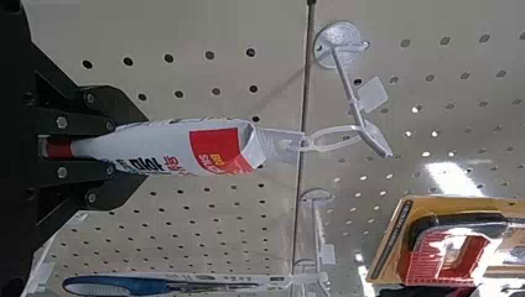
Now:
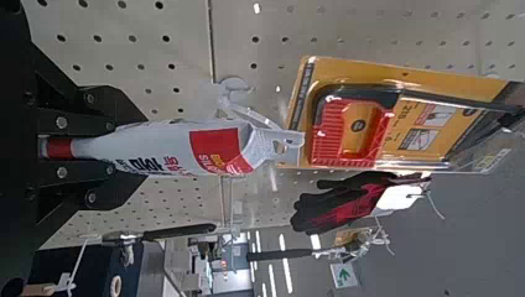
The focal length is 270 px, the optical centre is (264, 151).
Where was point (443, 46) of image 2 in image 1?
out of view
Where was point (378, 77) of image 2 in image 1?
[481, 208]
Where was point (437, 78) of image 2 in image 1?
out of view
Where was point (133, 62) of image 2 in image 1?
[228, 184]
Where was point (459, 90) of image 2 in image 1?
out of view
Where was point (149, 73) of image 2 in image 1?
[241, 191]
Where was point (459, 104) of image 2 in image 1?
out of view
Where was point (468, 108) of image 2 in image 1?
out of view
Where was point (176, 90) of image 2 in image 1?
[262, 201]
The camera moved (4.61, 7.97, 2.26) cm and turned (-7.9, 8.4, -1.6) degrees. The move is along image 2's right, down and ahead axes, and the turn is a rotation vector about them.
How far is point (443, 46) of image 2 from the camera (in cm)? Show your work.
In image 1: out of view, so can't triangulate
Depth ~ 28.9 cm
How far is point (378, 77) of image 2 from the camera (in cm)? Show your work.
In image 1: (481, 208)
Lens distortion: small
Corrected for the turn = (481, 208) rotated by (7.9, -8.4, 1.6) degrees = (418, 171)
Parallax in y = 171 - 77 = 94 px
Pixels from centre = 171 - 151 = 20 px
Depth = (focal length * move down - pixels from centre * move ahead) / parallax = (270 * 7.97 - 20 * 2.26) / 94 = (2151.9 - 45.2) / 94 = 2106.7 / 94 = 22.4 cm
